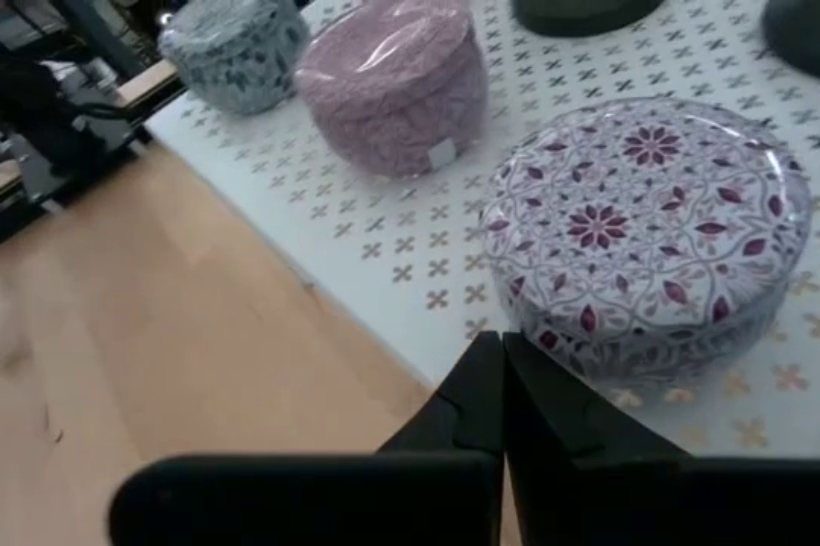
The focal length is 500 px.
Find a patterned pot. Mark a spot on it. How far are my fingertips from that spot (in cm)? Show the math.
Where the fingertips would meet: pixel (506, 354), depth ~ 10.9 cm
Patterned pot: pixel (647, 217), depth ~ 9.4 cm
Forward = object depth - fingertip depth = 9.4 - 10.9 = -1.5 cm
Right of the fingertips ~ 2.6 cm
Down from the fingertips ~ -2.9 cm
Straight-line distance = sqrt(forward**2 + right**2 + down**2) = sqrt((-1.5)**2 + 2.6**2 + (-2.9)**2) = 4.2 cm
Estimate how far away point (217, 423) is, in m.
0.323
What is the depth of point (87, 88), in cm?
56.3
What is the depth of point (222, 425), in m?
0.321
